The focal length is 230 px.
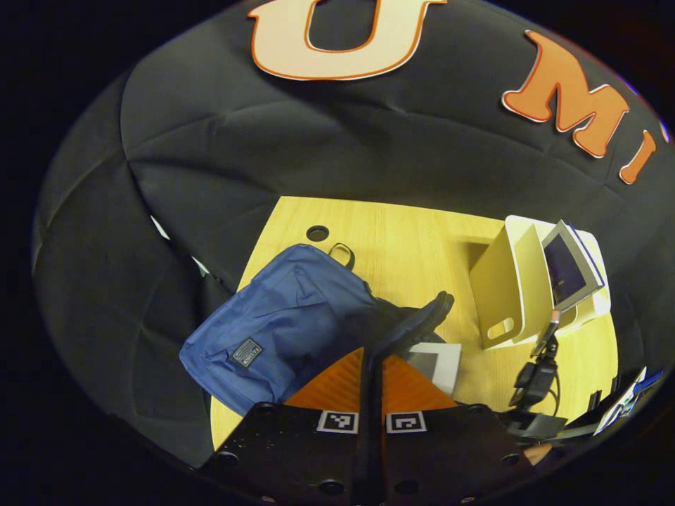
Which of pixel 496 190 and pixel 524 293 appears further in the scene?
pixel 496 190

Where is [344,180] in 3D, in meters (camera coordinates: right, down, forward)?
(0.013, -0.209, 0.549)

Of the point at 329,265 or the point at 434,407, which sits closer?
the point at 434,407

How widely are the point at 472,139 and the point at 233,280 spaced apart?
898 mm

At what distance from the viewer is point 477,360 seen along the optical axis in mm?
338

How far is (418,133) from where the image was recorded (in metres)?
0.367

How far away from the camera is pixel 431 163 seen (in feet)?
1.433

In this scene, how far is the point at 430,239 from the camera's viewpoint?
0.547 metres

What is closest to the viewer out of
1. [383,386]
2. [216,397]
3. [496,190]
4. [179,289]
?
[383,386]

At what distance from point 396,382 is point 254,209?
647mm

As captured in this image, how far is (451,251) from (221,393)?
59.1 cm

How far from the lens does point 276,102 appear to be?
32.6 cm

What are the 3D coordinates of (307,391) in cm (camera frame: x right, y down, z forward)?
(-1.6, 7.4, 8.7)

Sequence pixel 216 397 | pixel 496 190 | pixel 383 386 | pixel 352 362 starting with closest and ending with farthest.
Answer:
1. pixel 383 386
2. pixel 352 362
3. pixel 216 397
4. pixel 496 190

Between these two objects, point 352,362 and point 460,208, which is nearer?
point 352,362

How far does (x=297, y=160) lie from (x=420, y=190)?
319 mm

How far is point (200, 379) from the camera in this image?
22.9 centimetres

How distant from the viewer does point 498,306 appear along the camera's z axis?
334 mm

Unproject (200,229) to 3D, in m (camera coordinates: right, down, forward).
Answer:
(-0.423, -0.082, 0.595)

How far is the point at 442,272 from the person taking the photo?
48.4cm

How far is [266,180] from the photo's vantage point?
0.552 metres

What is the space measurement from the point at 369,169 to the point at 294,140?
18.8 cm

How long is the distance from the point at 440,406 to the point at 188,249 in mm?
777
